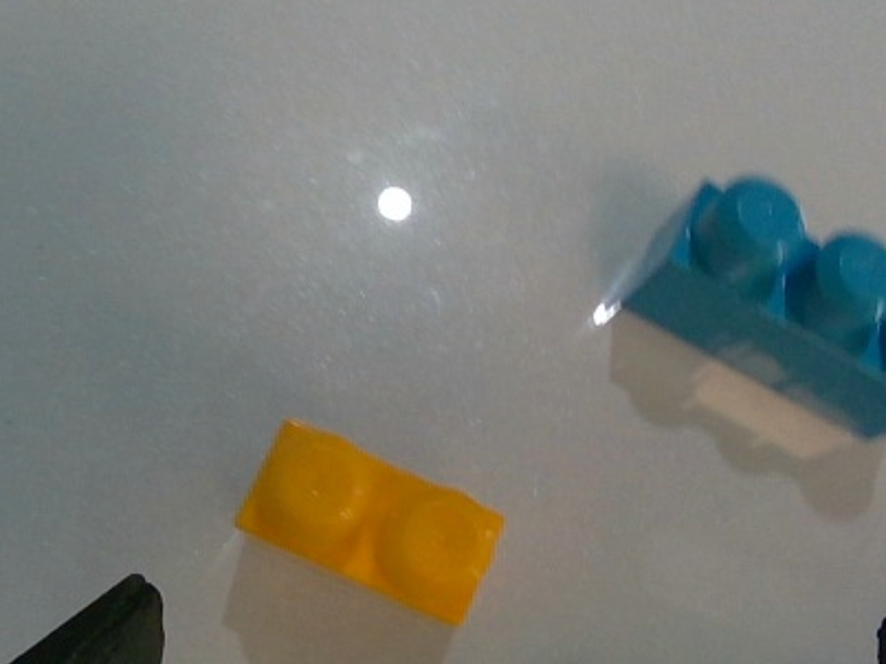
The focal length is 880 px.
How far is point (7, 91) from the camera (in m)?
0.274
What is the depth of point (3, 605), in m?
0.238
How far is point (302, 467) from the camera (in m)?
0.200
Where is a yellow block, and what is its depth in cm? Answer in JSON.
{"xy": [333, 504], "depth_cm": 20.0}
